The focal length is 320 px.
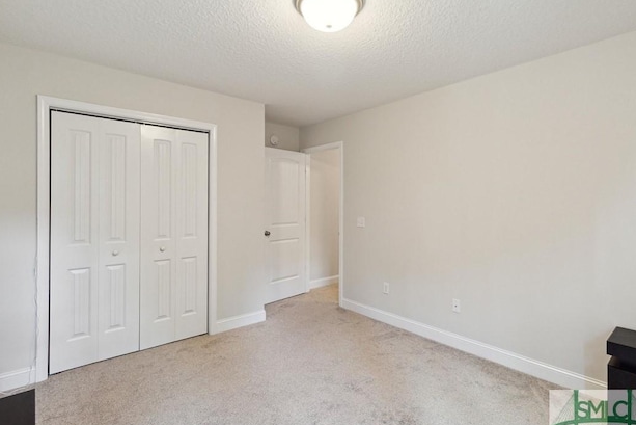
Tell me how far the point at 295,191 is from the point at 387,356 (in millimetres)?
2444

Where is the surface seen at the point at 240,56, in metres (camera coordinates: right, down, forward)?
(-0.56, -1.13, 2.33)

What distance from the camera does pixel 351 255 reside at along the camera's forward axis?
3854 millimetres

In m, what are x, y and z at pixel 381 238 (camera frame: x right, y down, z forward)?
(0.70, 0.29, 3.49)

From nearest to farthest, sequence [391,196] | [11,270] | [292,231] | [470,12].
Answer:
[470,12]
[11,270]
[391,196]
[292,231]

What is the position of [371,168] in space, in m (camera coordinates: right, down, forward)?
(0.61, -0.49, 3.59)

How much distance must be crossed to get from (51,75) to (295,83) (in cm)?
180

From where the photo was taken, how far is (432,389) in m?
2.17

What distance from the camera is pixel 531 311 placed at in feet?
7.79

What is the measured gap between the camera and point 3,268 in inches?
86.2

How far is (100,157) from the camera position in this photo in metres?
2.56

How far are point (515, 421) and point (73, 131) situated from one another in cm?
357

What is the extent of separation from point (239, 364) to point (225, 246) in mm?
1136

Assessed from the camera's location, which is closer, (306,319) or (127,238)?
(127,238)

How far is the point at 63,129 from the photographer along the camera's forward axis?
2.41 m

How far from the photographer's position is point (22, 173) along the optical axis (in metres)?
2.25

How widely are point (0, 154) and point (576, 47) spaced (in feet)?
12.9

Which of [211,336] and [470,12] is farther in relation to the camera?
[211,336]

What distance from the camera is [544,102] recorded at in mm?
2287

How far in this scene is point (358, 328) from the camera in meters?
3.26

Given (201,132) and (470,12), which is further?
(201,132)

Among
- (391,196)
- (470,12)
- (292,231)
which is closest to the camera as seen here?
(470,12)

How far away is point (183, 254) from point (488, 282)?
2.71m
